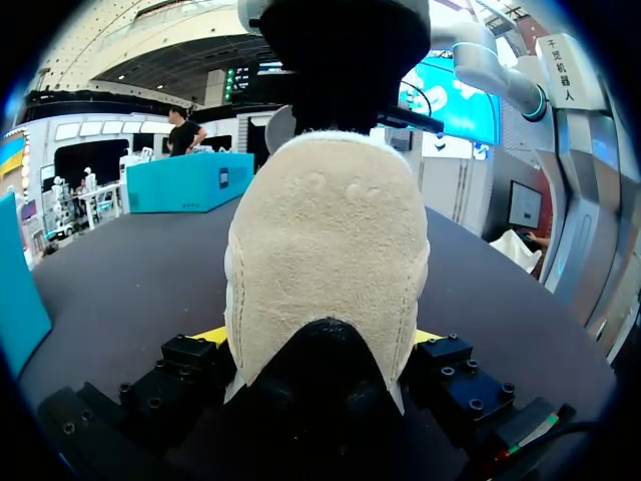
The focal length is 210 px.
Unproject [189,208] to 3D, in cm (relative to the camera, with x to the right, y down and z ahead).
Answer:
(-30.7, -8.7, 43.3)

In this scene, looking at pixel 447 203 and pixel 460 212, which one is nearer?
pixel 460 212

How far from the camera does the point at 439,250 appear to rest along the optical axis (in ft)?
1.021

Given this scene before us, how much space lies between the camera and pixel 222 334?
0.083 m

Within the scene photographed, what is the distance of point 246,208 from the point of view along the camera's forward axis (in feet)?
0.200

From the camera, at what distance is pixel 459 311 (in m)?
0.167

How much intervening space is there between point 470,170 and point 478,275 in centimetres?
366.6

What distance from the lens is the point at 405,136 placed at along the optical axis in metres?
4.391

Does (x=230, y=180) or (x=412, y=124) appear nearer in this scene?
(x=412, y=124)

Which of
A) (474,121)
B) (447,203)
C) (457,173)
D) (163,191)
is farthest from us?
(447,203)

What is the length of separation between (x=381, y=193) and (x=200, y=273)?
0.215 meters

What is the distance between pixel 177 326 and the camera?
131 mm

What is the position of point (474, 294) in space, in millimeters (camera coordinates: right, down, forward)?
(180, 56, 193)

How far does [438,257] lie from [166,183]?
59.3cm

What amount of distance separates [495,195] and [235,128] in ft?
24.384

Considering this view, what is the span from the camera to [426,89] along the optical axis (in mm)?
1056

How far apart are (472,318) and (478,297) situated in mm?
48

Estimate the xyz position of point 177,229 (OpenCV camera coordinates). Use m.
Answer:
(-0.260, -0.029, 0.328)

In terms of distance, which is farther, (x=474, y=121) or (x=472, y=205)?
(x=472, y=205)

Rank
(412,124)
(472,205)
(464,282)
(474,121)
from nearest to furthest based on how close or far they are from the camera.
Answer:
(412,124), (464,282), (474,121), (472,205)

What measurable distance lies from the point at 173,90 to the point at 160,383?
8.707m

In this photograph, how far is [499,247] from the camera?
3.539 ft

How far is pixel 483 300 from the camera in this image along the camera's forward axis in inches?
7.11
